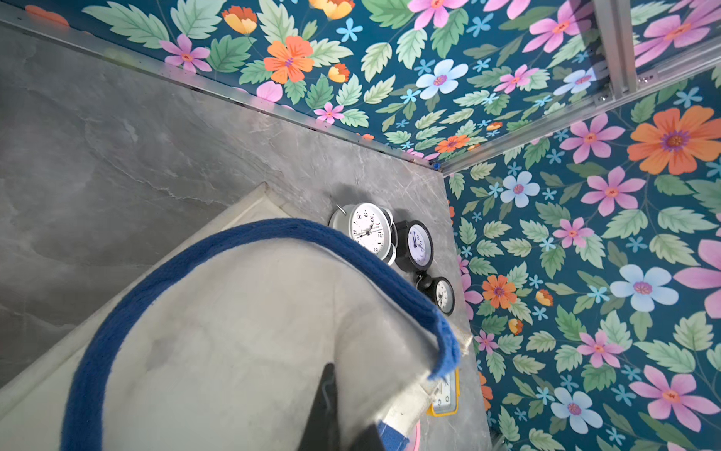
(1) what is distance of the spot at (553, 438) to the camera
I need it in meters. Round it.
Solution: Approximately 0.63 meters.
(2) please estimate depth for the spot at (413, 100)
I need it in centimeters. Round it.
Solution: Approximately 52 centimeters.
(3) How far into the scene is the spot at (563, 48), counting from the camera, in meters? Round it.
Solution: Approximately 0.46 meters.
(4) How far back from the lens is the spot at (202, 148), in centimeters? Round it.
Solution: Approximately 34 centimeters.
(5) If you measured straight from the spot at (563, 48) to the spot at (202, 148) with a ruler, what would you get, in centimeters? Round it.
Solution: Approximately 60 centimeters.
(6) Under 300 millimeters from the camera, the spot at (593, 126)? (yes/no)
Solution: No.
